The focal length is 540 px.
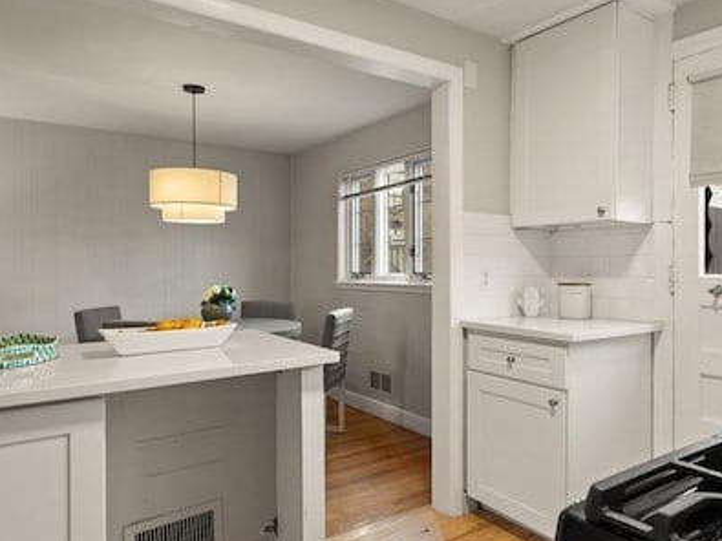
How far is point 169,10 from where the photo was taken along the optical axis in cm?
195

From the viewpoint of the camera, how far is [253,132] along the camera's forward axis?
503 cm

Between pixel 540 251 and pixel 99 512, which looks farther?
pixel 540 251

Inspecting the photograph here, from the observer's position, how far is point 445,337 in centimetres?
265

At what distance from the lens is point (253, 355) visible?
1.70 metres

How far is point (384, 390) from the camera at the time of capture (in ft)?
14.3

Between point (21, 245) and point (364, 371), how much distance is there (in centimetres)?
311

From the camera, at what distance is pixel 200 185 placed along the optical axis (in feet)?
10.8

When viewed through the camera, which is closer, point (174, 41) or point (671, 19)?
point (671, 19)

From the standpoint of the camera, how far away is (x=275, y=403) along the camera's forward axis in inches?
79.1

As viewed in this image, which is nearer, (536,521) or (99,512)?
(99,512)

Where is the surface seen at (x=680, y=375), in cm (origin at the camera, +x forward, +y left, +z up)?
(242, -146, -48)

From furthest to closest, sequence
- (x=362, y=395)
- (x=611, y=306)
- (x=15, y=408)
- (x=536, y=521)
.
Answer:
(x=362, y=395) > (x=611, y=306) > (x=536, y=521) > (x=15, y=408)

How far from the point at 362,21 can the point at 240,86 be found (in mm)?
1645

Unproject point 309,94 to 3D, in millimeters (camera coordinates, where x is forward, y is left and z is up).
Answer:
(3906, 359, 1257)

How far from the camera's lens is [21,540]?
127cm

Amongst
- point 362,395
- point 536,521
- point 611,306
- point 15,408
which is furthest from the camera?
point 362,395

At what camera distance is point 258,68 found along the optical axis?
3447mm

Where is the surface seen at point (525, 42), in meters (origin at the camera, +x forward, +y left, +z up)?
(2.77, -0.85, 1.16)

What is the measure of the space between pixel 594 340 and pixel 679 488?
1.75 m

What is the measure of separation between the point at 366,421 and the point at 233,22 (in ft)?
10.3

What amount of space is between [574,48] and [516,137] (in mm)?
492

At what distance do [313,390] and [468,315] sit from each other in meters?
1.17
